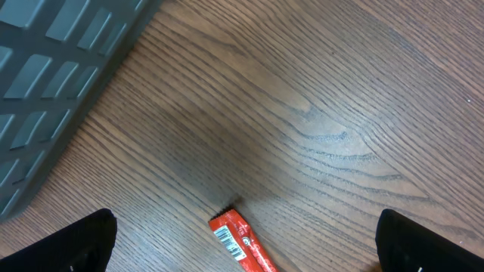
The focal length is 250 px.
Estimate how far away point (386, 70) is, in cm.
21.2
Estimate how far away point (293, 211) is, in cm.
22.5
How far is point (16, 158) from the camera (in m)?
0.161
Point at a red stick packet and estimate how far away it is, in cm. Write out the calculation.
Position in the image: (229, 226)
Edges: (232, 255), (255, 236)
Apparent size = sqrt((255 - 232)^2 + (255 - 236)^2) = 30 px
Physical size: about 2.7 cm
Distance = focal length * physical size / apparent size = 250 * 2.7 / 30 = 22.5 cm
